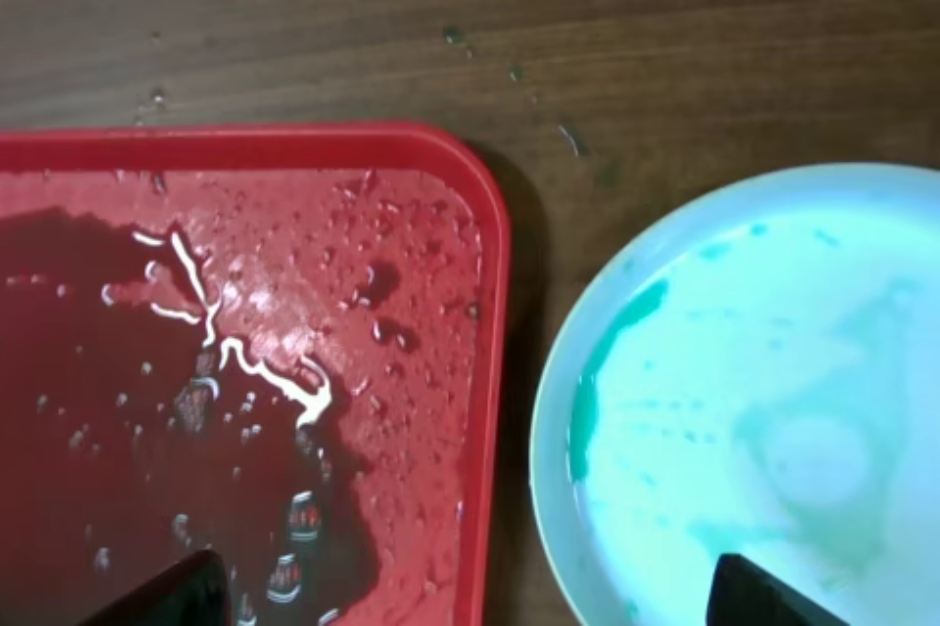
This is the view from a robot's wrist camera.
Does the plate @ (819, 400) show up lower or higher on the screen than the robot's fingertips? higher
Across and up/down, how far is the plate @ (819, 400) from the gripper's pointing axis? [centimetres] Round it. right: 12 centimeters and down: 3 centimeters
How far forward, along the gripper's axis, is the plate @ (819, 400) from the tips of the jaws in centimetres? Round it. about 12 centimeters
